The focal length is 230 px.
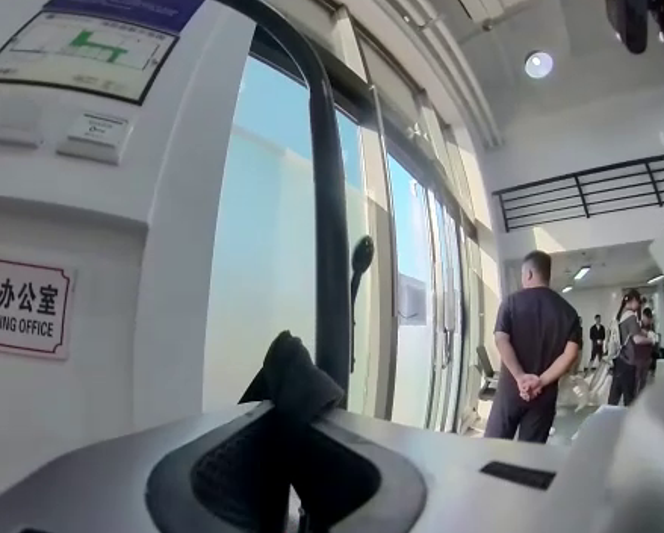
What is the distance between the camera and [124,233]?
21.5 centimetres

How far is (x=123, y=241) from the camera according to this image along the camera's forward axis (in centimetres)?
21.4

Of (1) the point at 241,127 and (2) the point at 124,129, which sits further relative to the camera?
(1) the point at 241,127

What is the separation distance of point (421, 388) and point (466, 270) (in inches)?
59.15

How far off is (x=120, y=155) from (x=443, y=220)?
7.676ft

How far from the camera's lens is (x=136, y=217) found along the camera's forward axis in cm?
21.5

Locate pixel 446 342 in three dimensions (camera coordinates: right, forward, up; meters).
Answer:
(0.941, 1.763, -0.584)

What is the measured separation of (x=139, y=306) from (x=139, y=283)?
0.095 feet

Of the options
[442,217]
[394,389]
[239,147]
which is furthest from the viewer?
[442,217]

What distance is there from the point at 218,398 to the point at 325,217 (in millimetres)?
688

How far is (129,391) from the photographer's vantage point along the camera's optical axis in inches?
7.35

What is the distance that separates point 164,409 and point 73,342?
150 mm

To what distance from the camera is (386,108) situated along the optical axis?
5.063ft

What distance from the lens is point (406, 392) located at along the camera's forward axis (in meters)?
1.319

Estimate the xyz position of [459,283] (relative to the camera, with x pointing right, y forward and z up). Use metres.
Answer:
(1.334, 2.359, -0.159)

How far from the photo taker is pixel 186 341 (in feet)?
0.806

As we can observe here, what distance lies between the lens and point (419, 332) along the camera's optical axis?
4.961 feet

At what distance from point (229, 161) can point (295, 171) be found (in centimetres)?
31.4

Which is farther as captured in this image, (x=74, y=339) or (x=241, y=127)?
(x=241, y=127)

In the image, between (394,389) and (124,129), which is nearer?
(124,129)

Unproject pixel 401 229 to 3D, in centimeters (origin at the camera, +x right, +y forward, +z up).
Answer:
(44.9, 150.5, 23.9)

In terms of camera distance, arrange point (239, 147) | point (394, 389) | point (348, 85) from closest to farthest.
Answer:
1. point (239, 147)
2. point (394, 389)
3. point (348, 85)

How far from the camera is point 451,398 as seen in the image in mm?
1901
